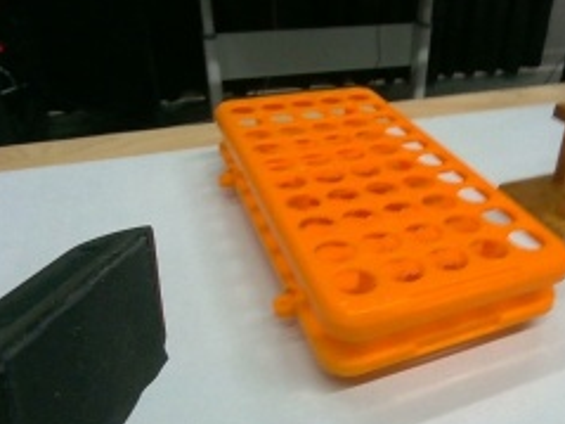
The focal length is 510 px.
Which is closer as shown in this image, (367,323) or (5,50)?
(367,323)

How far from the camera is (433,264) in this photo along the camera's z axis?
0.221 meters

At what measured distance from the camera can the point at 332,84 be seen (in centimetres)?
231.0

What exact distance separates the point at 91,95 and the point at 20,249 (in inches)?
65.35

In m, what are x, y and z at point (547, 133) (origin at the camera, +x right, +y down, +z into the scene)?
(0.246, -0.073, 0.447)

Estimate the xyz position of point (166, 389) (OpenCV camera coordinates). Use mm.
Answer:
(-49, 78, 232)

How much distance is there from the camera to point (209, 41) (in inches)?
65.66

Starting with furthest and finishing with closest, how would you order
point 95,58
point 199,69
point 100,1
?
point 199,69
point 95,58
point 100,1

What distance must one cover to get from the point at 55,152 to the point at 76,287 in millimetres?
446

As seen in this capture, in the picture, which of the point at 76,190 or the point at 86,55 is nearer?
the point at 76,190

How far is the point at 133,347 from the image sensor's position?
82 millimetres

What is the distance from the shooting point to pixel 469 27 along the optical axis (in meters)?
2.333

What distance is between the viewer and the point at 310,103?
15.41 inches

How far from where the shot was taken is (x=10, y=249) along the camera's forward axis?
328 millimetres

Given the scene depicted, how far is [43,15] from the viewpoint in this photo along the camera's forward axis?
1798mm

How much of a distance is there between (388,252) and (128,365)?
0.164m

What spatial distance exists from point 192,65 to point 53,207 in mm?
1956

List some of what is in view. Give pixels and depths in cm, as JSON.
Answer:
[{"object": "orange rack", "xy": [384, 228], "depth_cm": 24.4}]
